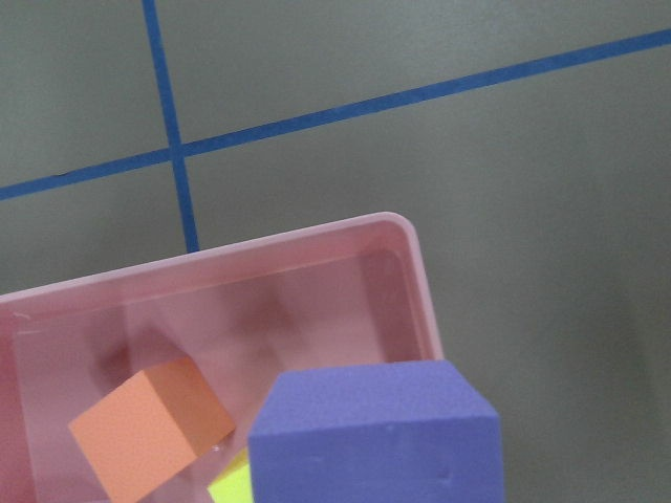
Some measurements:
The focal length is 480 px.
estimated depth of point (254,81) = 0.36 m
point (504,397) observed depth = 0.32 m
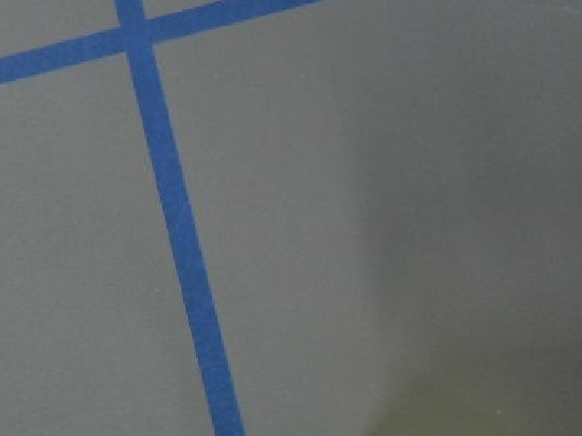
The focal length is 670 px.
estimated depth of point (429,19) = 0.25 m
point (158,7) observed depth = 0.26 m
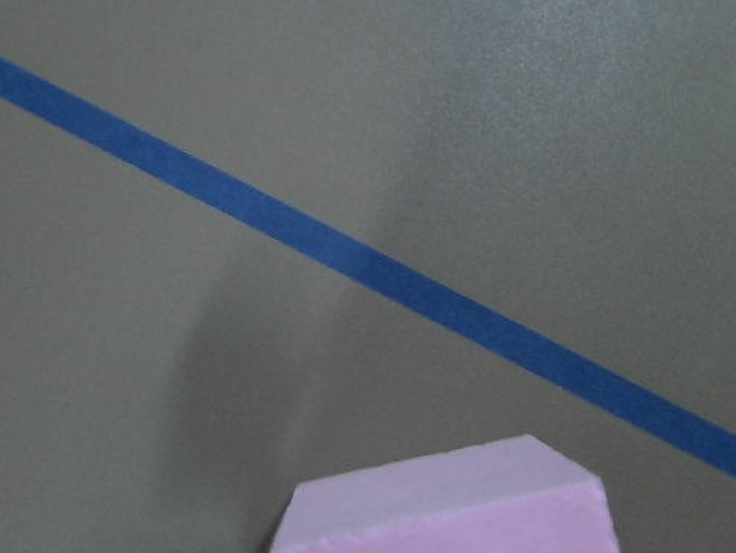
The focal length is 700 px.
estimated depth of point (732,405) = 0.19 m
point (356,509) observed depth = 0.14 m
